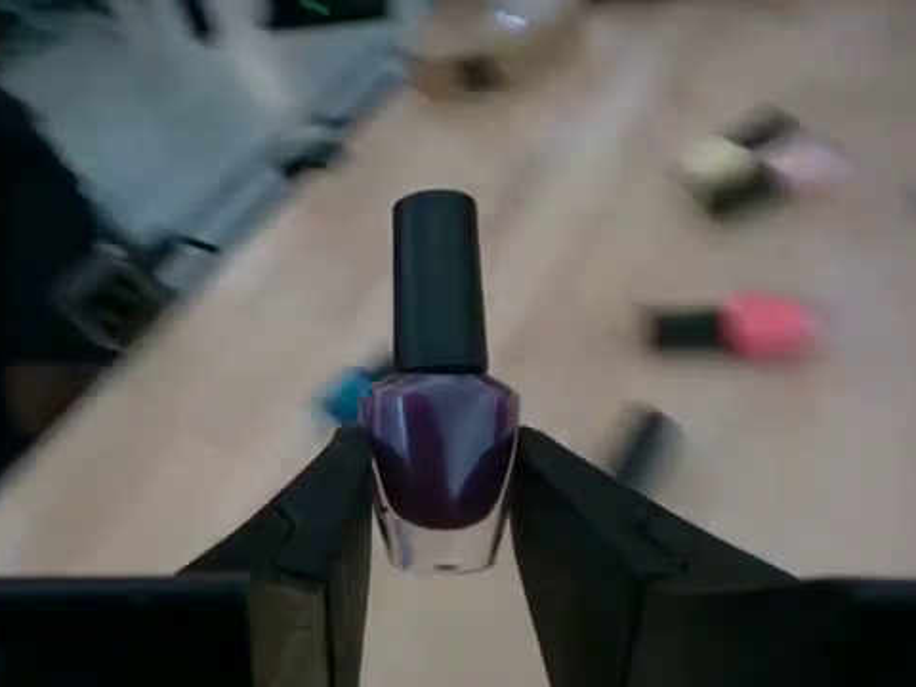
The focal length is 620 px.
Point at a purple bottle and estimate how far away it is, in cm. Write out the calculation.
Location: (437, 413)
Endpoints: (438, 191), (438, 571)
Size in pixels = 571 − 191 = 380 px
Physical size ≈ 6.1 cm
Distance from the camera = focal length × physical size ÷ size in pixels = 620 × 6.1 ÷ 380 = 10.0 cm
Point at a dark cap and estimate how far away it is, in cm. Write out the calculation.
Location: (437, 270)
Endpoints: (393, 285), (479, 280)
Size in pixels = √((479 − 393)² + (285 − 280)²) = 86 px
Physical size ≈ 1.4 cm
Distance from the camera = focal length × physical size ÷ size in pixels = 620 × 1.4 ÷ 86 = 10.1 cm
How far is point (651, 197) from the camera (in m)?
0.34
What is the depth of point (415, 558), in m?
0.10
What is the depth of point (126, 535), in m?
0.30
